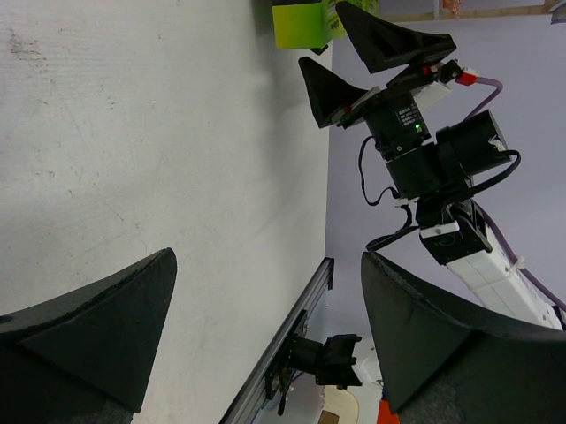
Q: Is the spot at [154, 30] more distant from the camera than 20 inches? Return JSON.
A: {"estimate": false}
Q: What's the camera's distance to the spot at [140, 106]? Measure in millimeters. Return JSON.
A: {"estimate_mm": 261}
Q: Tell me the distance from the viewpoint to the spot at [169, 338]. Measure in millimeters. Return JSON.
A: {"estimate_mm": 333}
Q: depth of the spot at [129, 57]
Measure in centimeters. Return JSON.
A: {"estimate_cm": 24.5}
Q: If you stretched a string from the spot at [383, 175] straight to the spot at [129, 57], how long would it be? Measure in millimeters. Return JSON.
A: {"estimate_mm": 656}
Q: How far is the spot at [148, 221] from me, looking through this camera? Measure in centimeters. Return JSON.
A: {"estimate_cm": 28.6}
